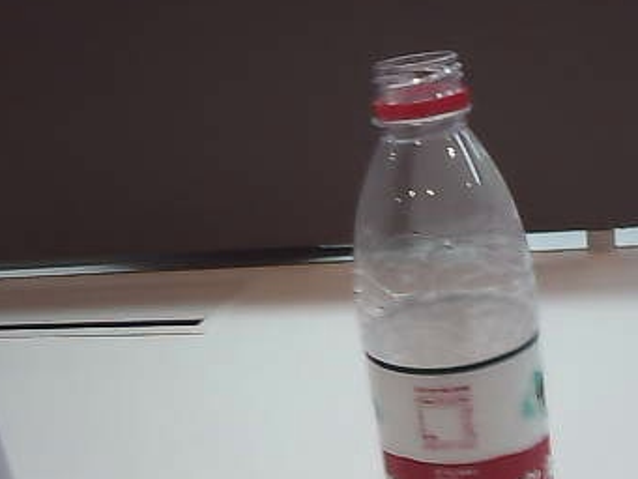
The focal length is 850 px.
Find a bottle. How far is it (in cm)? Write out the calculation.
Location: (442, 262)
Endpoints: (369, 369), (535, 344)
Apparent span = √((535 - 369)² + (369 - 344)²) = 168 px
Physical span ≈ 5.8 cm
Depth = focal length · physical span / apparent span = 850 · 5.8 / 168 = 29.3 cm
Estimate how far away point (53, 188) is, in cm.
81.6
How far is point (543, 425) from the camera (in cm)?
30.7
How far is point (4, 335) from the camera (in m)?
0.768
